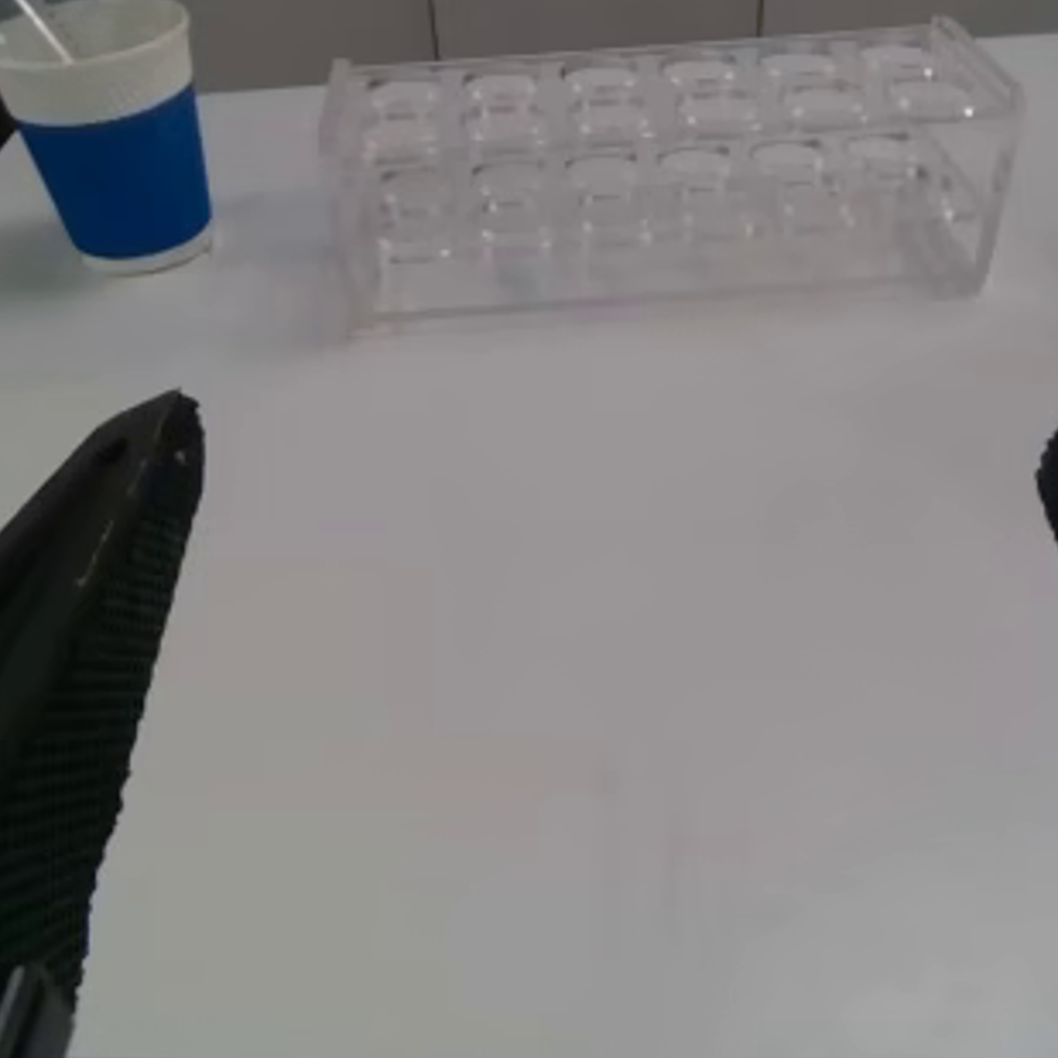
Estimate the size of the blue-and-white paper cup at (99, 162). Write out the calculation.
Physical size ≈ 10.5 cm
Edge pixels: (79, 3), (113, 268)
Size in the image = √((113 - 79)² + (268 - 3)²) = 267 px
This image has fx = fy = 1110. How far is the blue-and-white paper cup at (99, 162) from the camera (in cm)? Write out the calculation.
Distance from the camera = focal length × physical size / size in the image = 1110 × 10.5 / 267 = 43.7 cm
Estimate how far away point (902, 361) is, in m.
0.380
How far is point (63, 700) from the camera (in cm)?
8.3
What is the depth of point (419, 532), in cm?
33.0
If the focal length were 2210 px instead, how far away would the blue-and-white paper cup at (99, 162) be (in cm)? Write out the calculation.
Distance from the camera = focal length × physical size / size in the image = 2210 × 10.5 / 267 = 86.9 cm
